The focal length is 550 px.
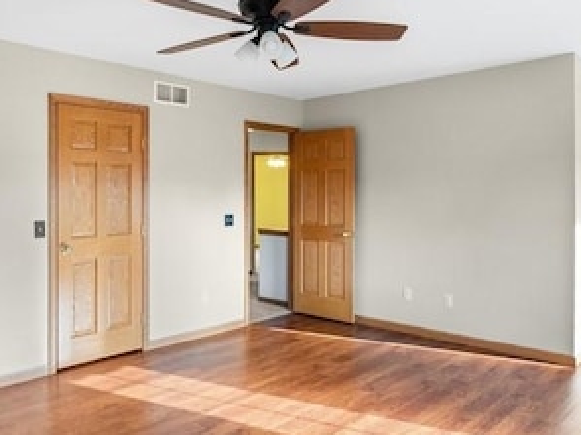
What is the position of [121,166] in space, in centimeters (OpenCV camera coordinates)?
(-144, -44, 449)

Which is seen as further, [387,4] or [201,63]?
[201,63]

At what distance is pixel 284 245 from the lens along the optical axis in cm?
686

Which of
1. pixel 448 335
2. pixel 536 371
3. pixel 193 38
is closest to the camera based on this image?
pixel 193 38

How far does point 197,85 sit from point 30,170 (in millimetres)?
1841

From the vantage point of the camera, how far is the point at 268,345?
5.02 meters

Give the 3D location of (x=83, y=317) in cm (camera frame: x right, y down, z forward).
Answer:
(-167, 80, 427)

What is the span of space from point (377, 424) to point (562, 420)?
1107mm

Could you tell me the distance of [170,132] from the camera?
4863 millimetres

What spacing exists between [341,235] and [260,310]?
4.65 feet

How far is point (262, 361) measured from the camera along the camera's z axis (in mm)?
4547

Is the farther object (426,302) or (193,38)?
(426,302)

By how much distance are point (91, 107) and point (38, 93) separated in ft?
1.46

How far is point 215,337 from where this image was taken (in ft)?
17.2

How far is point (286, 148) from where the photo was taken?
6978 mm

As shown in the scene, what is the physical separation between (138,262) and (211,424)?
1.83m

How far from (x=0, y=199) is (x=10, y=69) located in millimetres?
939

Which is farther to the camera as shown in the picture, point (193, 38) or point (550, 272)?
point (550, 272)

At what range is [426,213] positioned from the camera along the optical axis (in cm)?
541

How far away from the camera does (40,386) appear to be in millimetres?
3770

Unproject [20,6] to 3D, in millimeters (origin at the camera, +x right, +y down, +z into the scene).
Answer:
(-1605, -1251, 3065)

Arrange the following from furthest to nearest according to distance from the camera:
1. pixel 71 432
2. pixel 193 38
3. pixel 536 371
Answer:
pixel 536 371
pixel 193 38
pixel 71 432

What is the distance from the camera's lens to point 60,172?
13.3 feet
